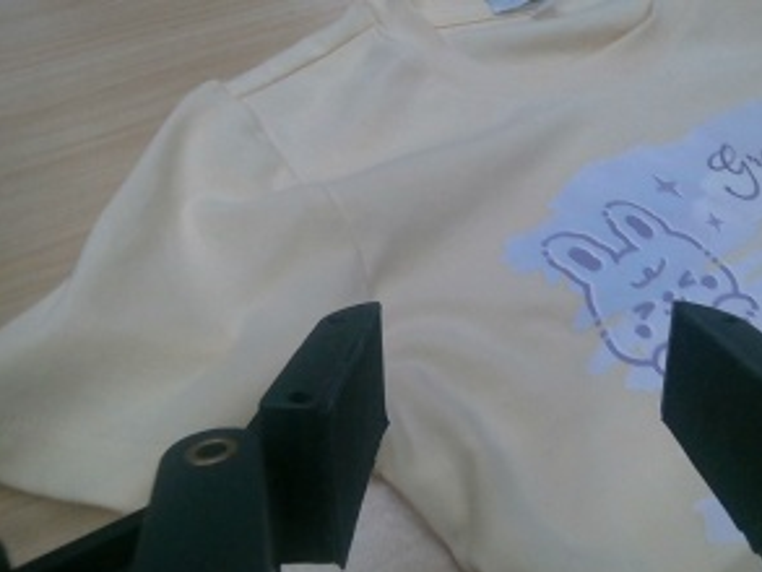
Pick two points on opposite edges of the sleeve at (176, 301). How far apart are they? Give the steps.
True span ~ 14.1 cm
Opposite edges: (8, 482), (294, 176)
Span in pixels = sqrt((294 - 8)**2 + (482 - 176)**2) = 419 px
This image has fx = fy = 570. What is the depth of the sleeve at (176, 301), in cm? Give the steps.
Distance from the camera = focal length * true span / span in pixels = 570 * 14.1 / 419 = 19.2 cm
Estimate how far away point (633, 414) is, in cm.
18.7
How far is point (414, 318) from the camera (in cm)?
20.2
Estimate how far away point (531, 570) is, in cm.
16.1
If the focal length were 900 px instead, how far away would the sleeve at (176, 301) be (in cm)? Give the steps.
Distance from the camera = focal length * true span / span in pixels = 900 * 14.1 / 419 = 30.3 cm
